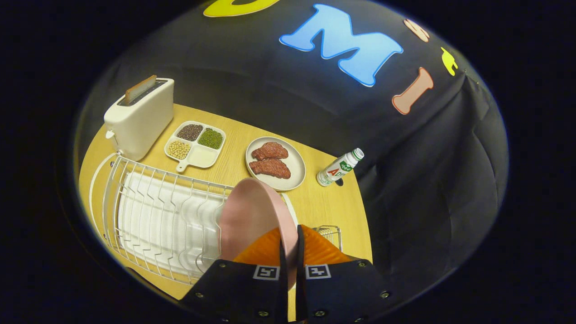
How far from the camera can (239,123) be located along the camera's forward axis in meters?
0.523

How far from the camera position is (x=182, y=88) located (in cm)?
37.4

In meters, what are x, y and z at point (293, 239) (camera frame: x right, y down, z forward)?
(0.004, 0.070, 0.103)

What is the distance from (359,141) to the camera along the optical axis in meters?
0.619

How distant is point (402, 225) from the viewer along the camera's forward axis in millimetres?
530

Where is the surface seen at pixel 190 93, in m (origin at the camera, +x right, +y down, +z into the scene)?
(-0.362, -0.294, 0.403)

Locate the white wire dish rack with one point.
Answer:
(157,217)

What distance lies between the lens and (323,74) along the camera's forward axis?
1.267 feet

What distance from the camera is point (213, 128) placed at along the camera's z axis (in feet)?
1.388

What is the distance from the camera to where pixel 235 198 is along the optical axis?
224 mm

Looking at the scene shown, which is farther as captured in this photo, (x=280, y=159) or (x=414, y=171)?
(x=414, y=171)

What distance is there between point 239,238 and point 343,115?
0.542m

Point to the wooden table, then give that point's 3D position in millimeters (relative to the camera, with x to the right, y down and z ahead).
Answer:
(324, 203), at (119, 152, 453)

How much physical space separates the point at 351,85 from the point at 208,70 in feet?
1.581

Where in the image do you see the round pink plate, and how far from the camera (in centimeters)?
(250, 221), 20.3 centimeters

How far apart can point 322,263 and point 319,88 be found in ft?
1.667

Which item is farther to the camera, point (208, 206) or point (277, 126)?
point (277, 126)

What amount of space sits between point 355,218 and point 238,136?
534mm

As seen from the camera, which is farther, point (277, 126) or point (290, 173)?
point (277, 126)

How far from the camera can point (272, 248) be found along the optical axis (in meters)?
0.091
